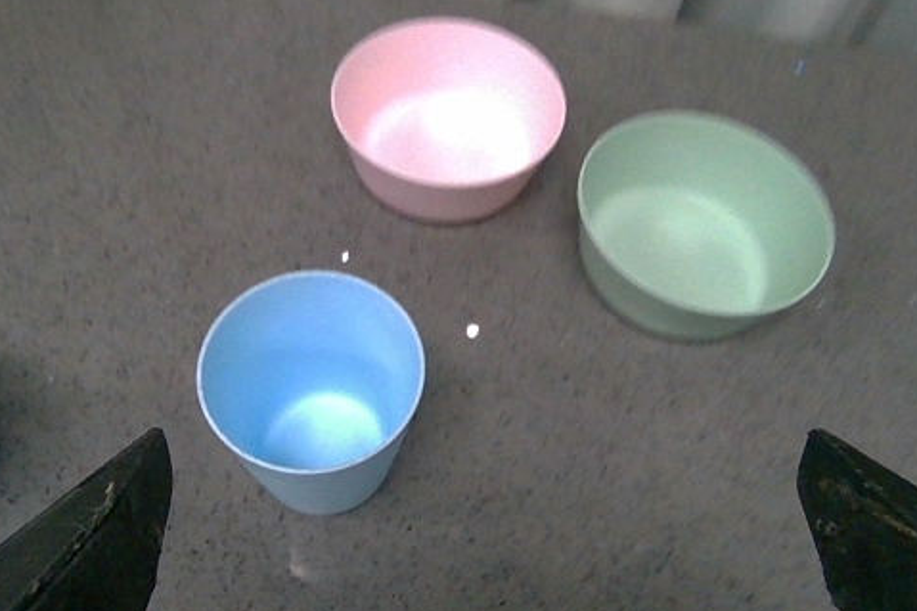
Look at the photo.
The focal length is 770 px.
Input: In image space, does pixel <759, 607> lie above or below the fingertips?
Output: below
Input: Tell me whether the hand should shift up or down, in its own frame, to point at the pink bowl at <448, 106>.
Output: down
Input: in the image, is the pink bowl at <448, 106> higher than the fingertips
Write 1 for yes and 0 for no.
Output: 1
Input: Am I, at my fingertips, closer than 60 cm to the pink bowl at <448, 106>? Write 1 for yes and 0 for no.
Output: 1
